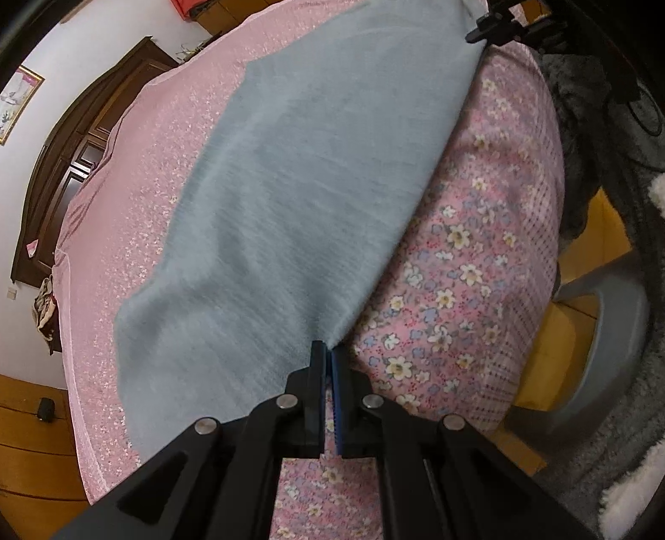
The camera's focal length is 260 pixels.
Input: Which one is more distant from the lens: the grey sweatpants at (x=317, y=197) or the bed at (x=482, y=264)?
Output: The grey sweatpants
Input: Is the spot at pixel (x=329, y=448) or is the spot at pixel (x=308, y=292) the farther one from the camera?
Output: The spot at pixel (x=308, y=292)
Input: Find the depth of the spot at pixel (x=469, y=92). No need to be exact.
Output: 12 centimetres
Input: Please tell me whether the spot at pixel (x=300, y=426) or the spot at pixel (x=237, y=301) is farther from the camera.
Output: The spot at pixel (x=237, y=301)
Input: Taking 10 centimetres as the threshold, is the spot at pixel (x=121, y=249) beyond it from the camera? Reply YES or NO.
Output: YES
